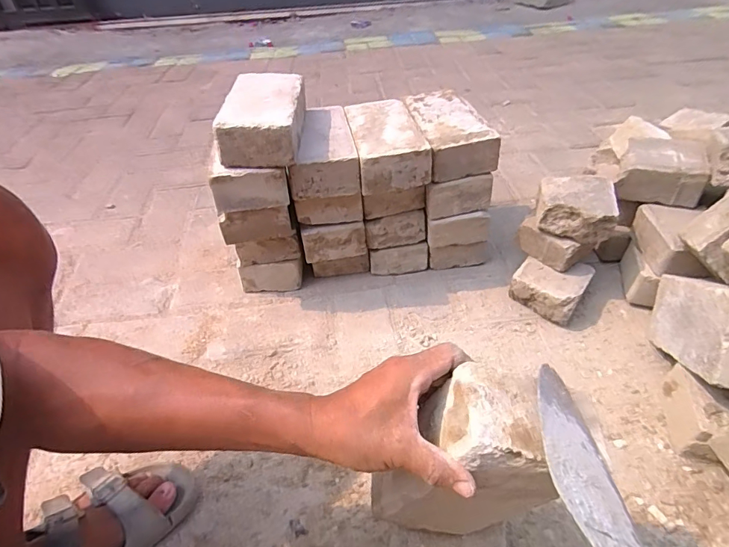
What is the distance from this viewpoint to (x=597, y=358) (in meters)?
0.642

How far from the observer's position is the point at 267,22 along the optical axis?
2.002 metres

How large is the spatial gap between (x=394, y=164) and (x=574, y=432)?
1.422 feet

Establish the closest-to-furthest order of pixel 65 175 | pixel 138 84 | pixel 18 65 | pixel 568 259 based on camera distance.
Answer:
1. pixel 568 259
2. pixel 65 175
3. pixel 138 84
4. pixel 18 65

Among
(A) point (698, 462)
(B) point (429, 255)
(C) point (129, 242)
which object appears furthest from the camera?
(C) point (129, 242)

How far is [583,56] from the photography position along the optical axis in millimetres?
1452

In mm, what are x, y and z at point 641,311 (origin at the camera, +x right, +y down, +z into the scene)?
(451, 61, 688)

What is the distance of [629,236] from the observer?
0.717 m

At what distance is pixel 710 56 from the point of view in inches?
53.88

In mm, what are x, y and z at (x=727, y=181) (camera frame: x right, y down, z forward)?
(514, -129, 599)

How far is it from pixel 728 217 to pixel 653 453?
1.030 ft

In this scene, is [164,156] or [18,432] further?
[164,156]

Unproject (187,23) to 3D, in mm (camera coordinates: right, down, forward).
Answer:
(-814, -1147, 1945)

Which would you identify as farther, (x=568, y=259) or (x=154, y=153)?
(x=154, y=153)

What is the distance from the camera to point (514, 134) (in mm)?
1118

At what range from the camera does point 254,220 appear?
2.061ft

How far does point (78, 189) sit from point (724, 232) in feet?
4.196

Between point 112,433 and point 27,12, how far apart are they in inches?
97.30

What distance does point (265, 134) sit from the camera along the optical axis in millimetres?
549

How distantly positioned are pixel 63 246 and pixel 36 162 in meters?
0.455

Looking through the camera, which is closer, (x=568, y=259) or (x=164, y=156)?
(x=568, y=259)

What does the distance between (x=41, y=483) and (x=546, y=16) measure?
225.8 cm

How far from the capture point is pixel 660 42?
1.482m
